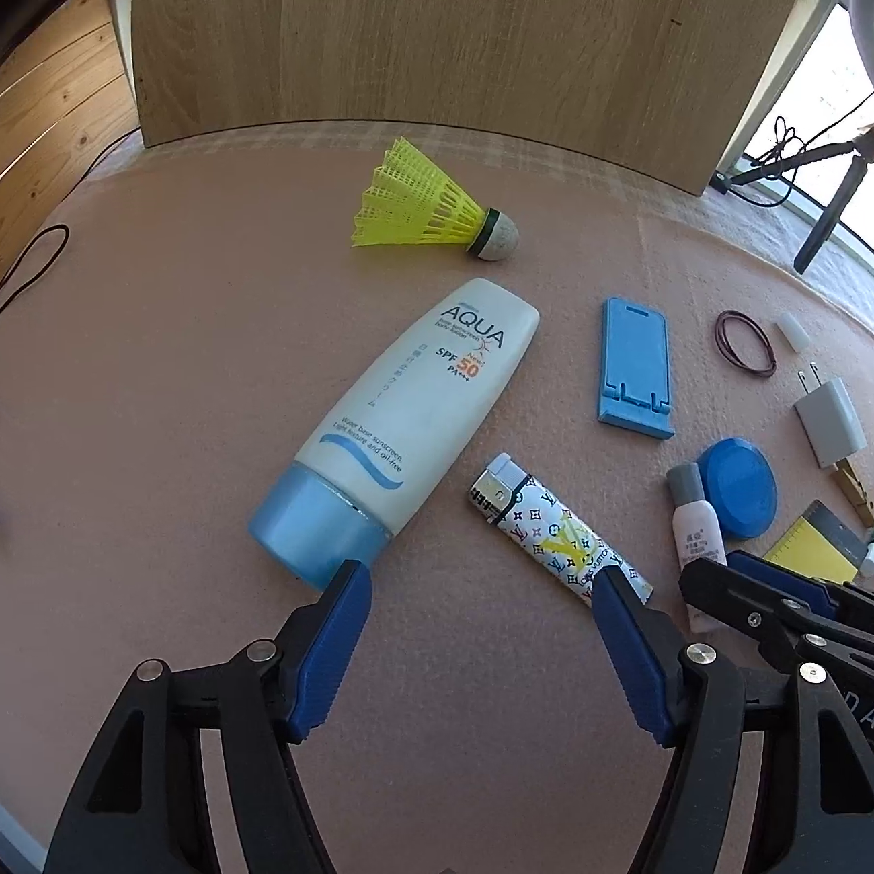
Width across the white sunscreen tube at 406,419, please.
I'd estimate 4.5 centimeters.
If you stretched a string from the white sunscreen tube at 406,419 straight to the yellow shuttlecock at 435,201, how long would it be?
Approximately 11.0 centimeters.
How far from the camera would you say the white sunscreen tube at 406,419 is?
Approximately 13.4 centimeters.
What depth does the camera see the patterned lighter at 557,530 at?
The depth is 14.6 centimeters.
